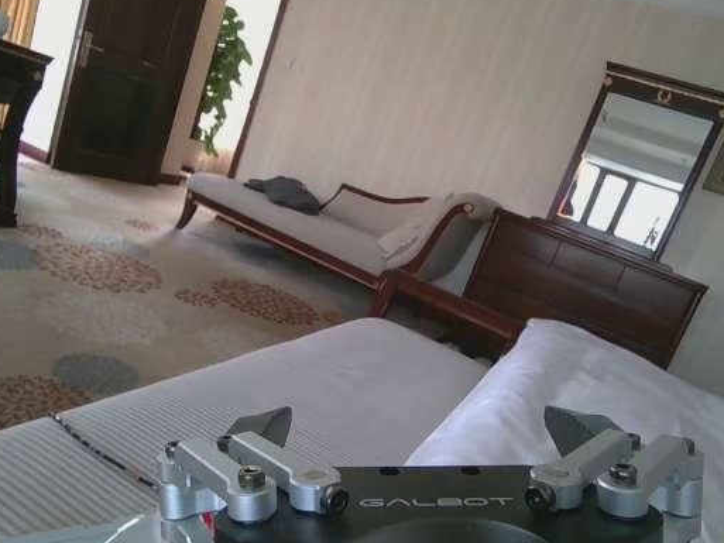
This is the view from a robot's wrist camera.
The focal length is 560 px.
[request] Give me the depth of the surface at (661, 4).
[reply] 3.15 m
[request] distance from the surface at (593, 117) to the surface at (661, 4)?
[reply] 0.72 m
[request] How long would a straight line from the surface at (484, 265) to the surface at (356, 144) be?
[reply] 1.38 m
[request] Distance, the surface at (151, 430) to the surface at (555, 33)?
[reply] 3.45 m
